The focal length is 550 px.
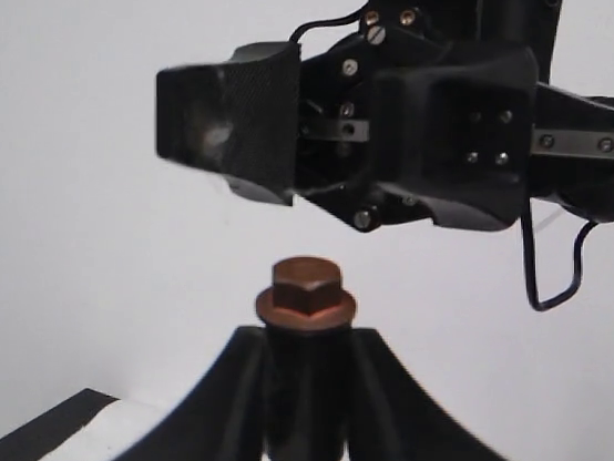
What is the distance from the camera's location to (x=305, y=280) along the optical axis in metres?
0.105

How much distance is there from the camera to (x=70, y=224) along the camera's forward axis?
0.777m

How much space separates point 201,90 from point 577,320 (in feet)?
1.944

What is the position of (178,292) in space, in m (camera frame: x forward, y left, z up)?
(0.759, 0.178, -0.085)

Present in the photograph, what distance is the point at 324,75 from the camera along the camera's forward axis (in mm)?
197

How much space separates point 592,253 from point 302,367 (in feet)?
1.892

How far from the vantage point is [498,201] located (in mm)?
165

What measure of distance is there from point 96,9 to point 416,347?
0.577 metres

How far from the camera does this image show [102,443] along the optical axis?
2.434 ft

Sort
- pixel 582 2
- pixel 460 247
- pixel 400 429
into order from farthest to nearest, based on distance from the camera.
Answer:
pixel 460 247, pixel 582 2, pixel 400 429

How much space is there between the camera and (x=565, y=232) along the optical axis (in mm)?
595

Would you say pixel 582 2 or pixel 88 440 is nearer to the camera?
pixel 582 2

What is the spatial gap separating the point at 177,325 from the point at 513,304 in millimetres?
442

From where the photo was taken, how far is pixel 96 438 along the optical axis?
0.752 metres

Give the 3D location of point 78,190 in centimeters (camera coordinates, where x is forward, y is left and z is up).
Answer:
(75.8, 31.9, 5.7)

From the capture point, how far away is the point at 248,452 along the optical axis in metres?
0.092

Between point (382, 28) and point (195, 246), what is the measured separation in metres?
0.574

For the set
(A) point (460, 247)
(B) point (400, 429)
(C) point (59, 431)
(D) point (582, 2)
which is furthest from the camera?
(C) point (59, 431)

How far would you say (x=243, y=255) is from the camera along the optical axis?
71.7cm

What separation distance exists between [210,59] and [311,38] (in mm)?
131

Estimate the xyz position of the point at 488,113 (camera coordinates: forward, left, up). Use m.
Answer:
(0.157, -0.052, 0.033)
